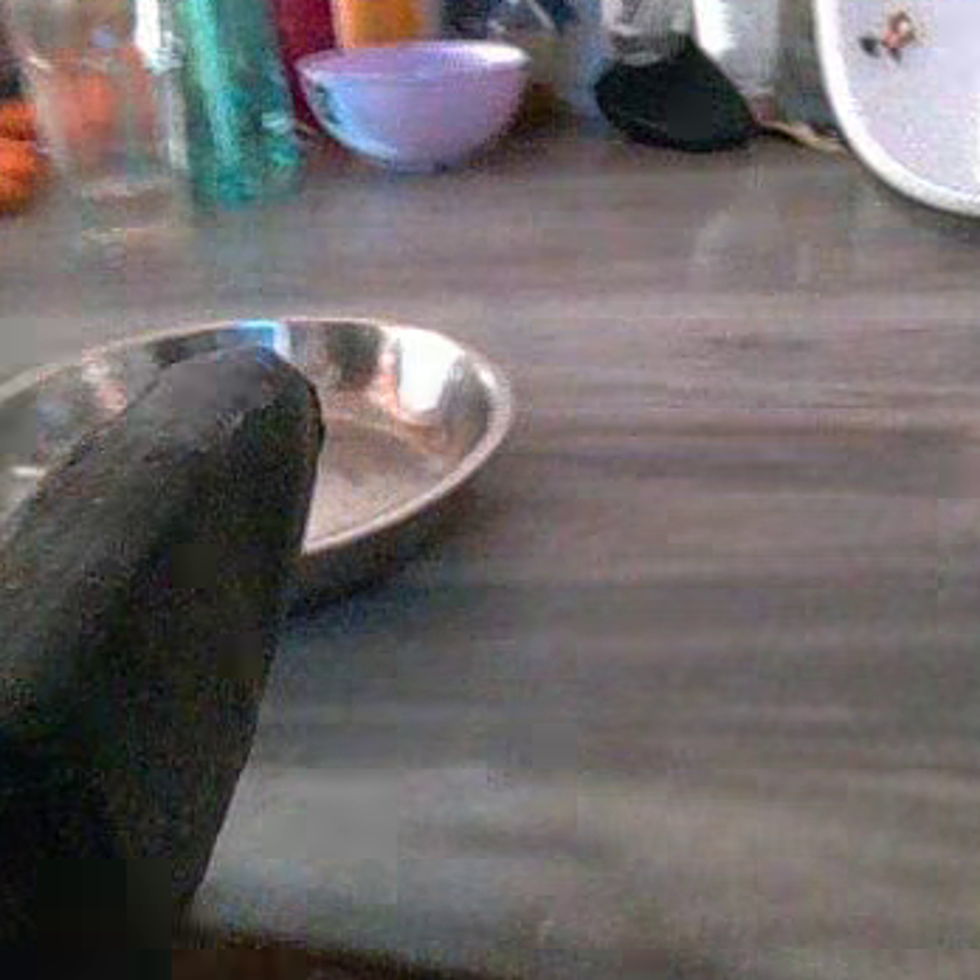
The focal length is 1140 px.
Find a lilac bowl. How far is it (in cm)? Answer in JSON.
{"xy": [392, 116], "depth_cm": 61.4}
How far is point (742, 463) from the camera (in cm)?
30.4
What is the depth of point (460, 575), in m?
0.261
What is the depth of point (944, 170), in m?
0.493
